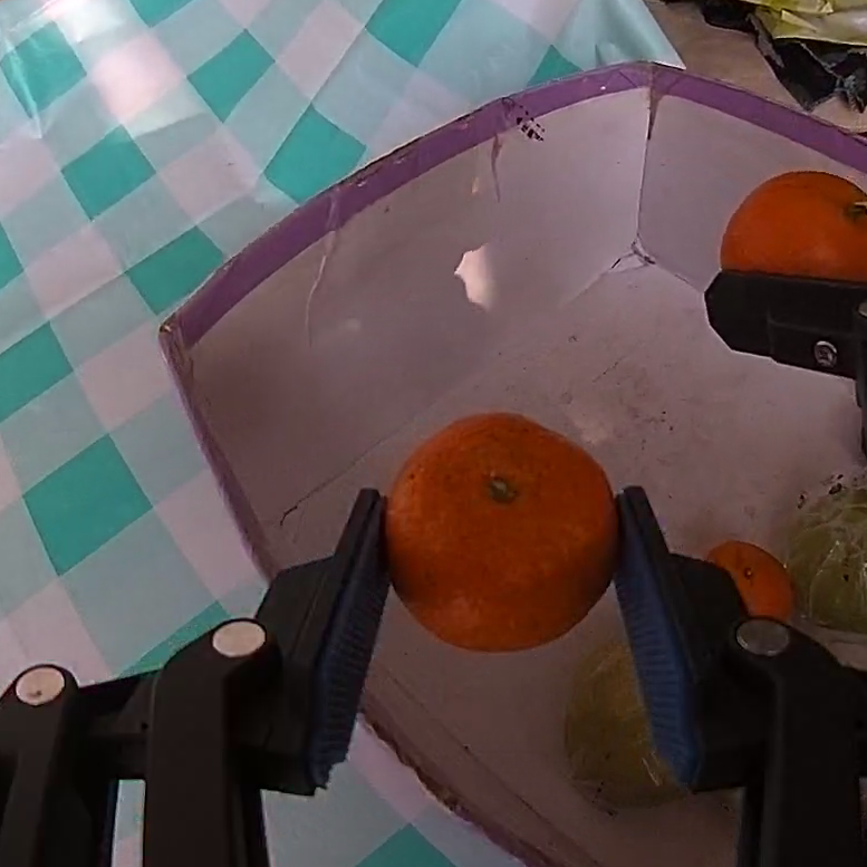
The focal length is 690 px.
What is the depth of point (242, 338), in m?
0.205
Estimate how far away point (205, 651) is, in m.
0.073
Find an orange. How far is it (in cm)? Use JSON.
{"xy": [498, 514], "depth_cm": 10.2}
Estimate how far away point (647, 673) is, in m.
0.087
